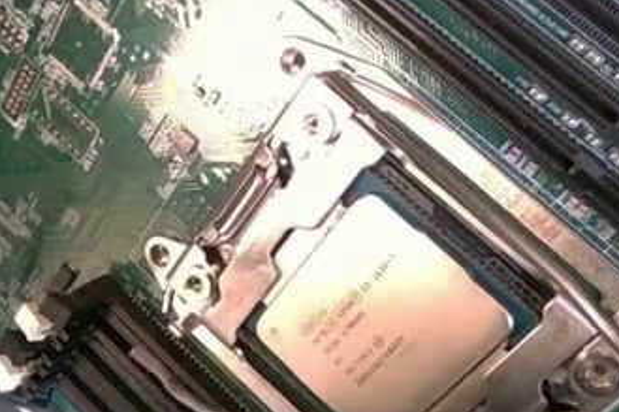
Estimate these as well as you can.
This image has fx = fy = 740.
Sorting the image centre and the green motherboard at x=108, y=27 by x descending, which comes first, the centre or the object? the centre
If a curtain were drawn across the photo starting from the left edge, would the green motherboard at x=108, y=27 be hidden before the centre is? yes
